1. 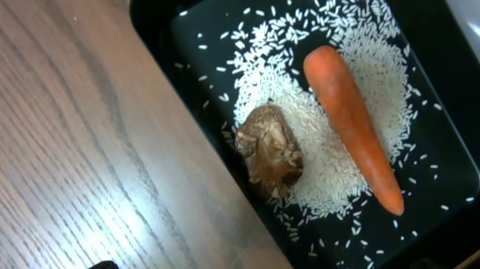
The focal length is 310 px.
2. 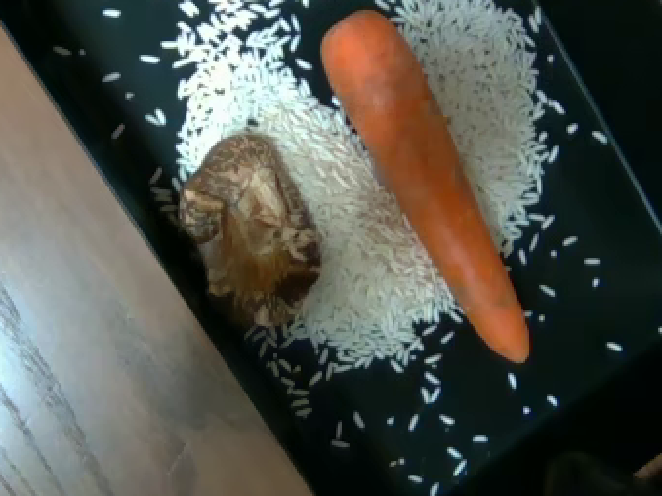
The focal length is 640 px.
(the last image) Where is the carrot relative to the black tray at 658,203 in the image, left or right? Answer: Left
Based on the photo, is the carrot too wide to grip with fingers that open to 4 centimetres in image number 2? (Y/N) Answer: N
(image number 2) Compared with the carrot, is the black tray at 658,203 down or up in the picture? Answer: Down
